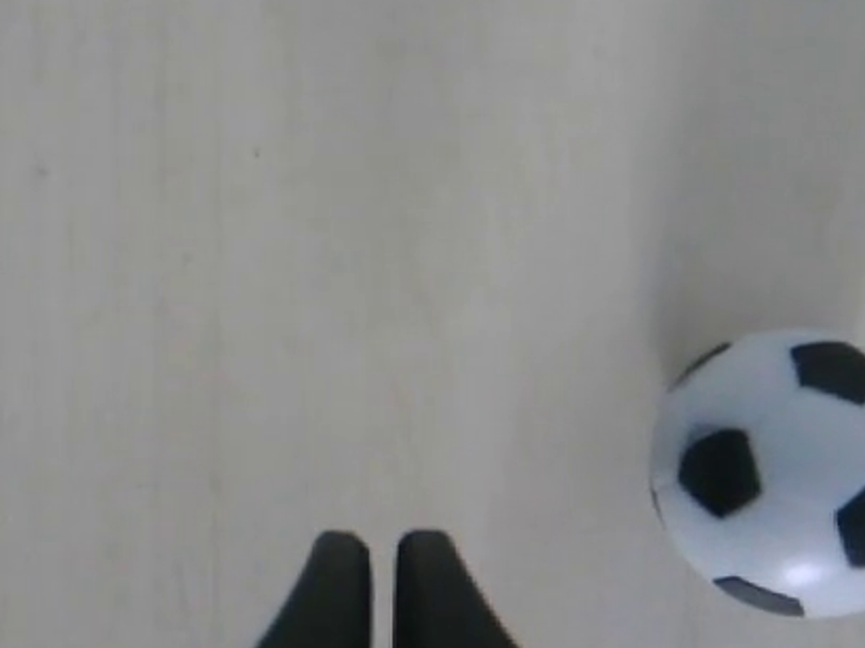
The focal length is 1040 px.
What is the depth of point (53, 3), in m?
0.130
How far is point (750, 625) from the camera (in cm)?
15.2
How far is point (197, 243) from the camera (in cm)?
13.6
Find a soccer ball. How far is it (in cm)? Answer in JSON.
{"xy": [804, 463], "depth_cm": 11.3}
